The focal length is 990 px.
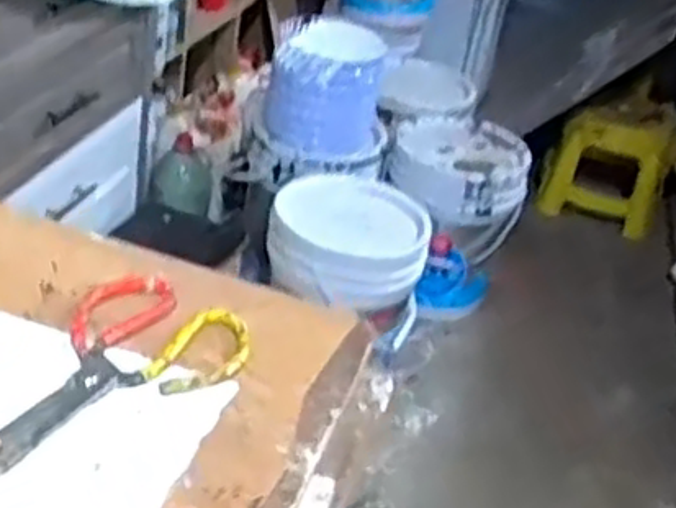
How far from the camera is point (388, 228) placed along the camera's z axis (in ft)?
6.028

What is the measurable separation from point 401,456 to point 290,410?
117.3 centimetres

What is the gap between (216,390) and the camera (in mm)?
666

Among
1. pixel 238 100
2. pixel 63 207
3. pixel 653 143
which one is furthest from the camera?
pixel 653 143

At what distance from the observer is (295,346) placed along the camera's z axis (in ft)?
2.421

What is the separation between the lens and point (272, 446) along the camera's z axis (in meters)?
0.646

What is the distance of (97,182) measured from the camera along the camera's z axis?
1791 mm

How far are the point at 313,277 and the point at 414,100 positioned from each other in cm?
68.7

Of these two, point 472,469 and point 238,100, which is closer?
point 472,469

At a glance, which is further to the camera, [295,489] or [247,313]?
[247,313]

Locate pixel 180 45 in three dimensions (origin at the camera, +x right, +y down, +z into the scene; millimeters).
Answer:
(-376, -500, 2349)

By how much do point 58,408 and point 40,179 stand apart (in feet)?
3.554

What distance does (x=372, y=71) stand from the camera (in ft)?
6.871

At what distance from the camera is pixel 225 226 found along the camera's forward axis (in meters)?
1.990

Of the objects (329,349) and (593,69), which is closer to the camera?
(329,349)

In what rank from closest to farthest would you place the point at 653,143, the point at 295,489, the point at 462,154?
the point at 295,489, the point at 462,154, the point at 653,143

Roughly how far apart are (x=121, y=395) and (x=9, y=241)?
0.747 feet

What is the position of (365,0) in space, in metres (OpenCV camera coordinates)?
(0.077, -0.711, 2.788)

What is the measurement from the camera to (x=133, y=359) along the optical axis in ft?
2.251

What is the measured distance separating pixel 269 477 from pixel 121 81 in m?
1.319

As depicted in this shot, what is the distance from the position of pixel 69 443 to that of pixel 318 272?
115.0 cm

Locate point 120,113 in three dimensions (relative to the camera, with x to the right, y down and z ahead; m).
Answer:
(-0.406, -0.261, 1.825)

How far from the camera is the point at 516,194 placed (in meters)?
2.075
